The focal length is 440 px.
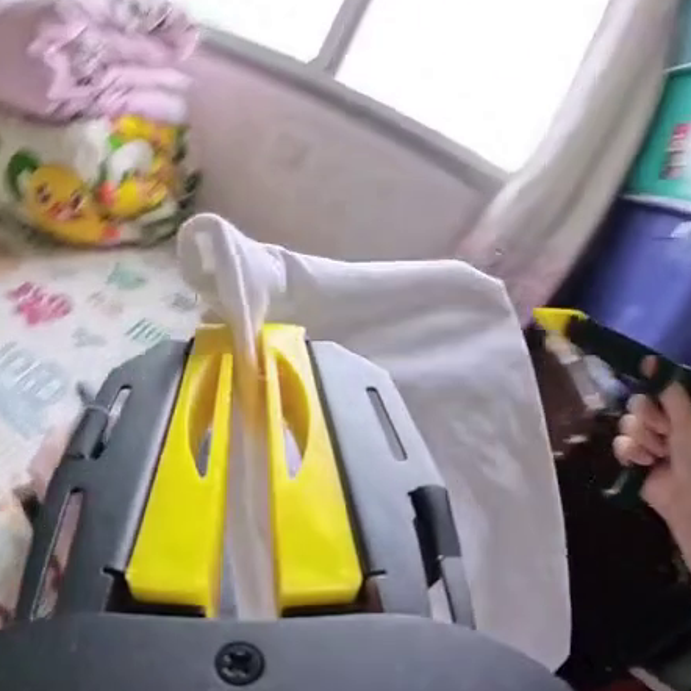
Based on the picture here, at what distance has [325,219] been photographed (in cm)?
127.0

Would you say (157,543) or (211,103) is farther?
(211,103)

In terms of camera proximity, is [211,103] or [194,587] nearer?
[194,587]

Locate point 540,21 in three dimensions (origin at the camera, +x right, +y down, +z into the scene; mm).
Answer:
(656, -964, 1085)

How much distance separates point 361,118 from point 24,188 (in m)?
0.90

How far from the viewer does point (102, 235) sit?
2.994ft

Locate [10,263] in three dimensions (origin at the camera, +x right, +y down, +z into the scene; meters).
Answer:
(-0.669, -0.163, 0.704)

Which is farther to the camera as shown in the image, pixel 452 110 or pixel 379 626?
pixel 452 110

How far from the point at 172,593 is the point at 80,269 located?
95.5 cm

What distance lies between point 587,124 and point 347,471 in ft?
3.27

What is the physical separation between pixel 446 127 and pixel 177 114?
0.80 m

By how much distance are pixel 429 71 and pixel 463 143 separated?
0.994ft

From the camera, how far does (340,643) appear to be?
0.05m

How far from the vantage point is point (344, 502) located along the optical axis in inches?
3.03

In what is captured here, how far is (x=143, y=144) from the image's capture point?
90.1 cm

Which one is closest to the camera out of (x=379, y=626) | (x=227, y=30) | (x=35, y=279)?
(x=379, y=626)

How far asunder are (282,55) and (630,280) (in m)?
1.20

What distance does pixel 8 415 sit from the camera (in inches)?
19.00

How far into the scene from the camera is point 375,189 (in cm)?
120.9

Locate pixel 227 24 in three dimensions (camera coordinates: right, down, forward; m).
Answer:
(-0.375, -1.166, 1.293)

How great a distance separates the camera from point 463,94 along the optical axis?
122.1 centimetres

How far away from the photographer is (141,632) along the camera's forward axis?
0.05m

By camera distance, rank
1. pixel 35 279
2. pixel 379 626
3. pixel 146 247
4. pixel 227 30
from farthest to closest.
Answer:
1. pixel 227 30
2. pixel 146 247
3. pixel 35 279
4. pixel 379 626
